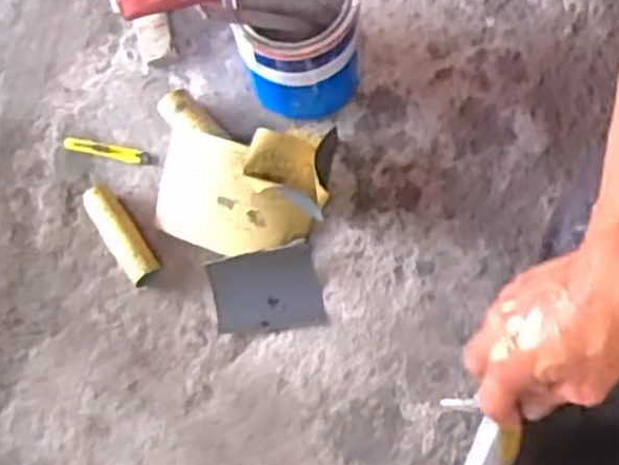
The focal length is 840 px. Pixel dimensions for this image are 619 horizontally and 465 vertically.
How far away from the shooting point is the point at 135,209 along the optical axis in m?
1.24

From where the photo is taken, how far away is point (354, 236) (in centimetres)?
120.3

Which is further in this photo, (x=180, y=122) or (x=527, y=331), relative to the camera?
(x=180, y=122)

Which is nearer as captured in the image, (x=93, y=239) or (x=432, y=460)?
(x=432, y=460)

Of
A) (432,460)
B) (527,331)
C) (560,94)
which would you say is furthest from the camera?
(560,94)

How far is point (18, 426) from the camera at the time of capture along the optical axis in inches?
46.05

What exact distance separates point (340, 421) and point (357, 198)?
0.32 metres

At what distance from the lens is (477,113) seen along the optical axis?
1231 mm

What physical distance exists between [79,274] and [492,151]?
62.6 cm

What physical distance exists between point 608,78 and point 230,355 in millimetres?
671

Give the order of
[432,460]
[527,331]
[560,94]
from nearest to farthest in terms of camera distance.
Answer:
[527,331] → [432,460] → [560,94]

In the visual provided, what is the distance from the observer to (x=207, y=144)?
118.1cm

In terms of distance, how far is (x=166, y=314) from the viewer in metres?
1.21

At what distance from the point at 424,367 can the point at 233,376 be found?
266 millimetres

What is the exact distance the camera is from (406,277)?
1.18 meters

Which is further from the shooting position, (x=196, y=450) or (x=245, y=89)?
(x=245, y=89)

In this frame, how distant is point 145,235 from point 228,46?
0.32 meters

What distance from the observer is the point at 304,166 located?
1.18 meters

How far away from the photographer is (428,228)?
1.20 m

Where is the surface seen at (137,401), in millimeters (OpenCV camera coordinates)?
(-241, 236, 1174)

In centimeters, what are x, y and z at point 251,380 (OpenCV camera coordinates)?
(-8.1, 20.4, 116.3)

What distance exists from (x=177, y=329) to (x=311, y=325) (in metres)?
0.19

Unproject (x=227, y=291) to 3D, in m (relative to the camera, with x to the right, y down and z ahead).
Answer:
(-0.116, 0.084, 1.196)
